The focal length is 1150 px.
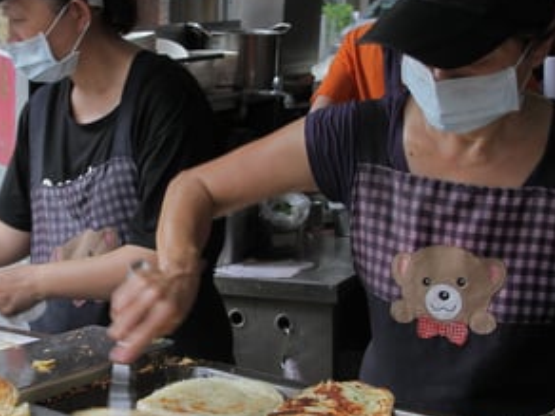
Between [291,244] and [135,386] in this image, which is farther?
[291,244]

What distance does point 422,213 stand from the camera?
7.22 ft

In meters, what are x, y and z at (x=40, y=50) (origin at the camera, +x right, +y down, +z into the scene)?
(-0.57, -0.38, 2.72)

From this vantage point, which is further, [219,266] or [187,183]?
[219,266]

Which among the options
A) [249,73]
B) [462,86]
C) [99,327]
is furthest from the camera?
[249,73]

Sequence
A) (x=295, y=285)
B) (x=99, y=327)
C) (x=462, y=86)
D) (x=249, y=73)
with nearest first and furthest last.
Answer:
1. (x=462, y=86)
2. (x=99, y=327)
3. (x=295, y=285)
4. (x=249, y=73)

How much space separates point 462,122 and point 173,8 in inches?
728

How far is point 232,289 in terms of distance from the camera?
4.40 meters

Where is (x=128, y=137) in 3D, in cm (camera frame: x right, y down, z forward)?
(-35, -16, 267)

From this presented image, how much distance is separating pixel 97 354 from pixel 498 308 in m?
0.78

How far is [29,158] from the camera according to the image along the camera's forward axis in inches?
113

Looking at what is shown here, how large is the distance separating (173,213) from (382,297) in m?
0.43

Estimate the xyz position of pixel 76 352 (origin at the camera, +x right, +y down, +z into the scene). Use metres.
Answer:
(-0.40, 0.29, 2.28)

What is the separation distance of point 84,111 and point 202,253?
0.64m

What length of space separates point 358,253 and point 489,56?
0.48 meters

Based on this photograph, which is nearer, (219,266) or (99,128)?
(99,128)

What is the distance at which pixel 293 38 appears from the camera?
6.35m

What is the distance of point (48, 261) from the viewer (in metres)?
2.75

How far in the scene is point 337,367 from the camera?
436cm

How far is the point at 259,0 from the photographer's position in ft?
20.2

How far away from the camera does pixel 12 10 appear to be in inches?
108

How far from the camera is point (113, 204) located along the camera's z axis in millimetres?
2660

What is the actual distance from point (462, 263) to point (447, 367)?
0.20 meters
